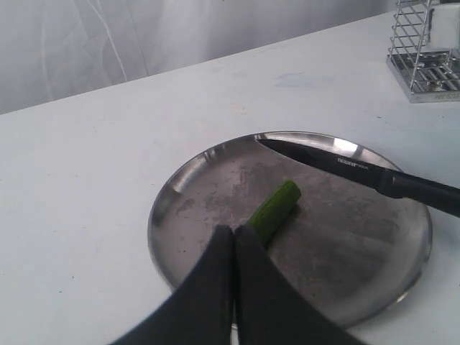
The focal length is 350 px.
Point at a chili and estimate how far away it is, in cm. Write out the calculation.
Position in the image: (274, 210)
Opposite edges: (264, 202), (285, 219)
Span in the image = √((285 - 264)² + (219 - 202)²) = 27 px
Real span ≈ 2.6 cm
Depth = focal length · real span / span in the image = 350 · 2.6 / 27 = 33.7 cm
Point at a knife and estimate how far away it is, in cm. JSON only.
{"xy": [345, 164], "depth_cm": 32.0}
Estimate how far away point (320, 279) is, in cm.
27.7
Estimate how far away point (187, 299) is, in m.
0.07
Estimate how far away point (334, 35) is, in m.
0.77
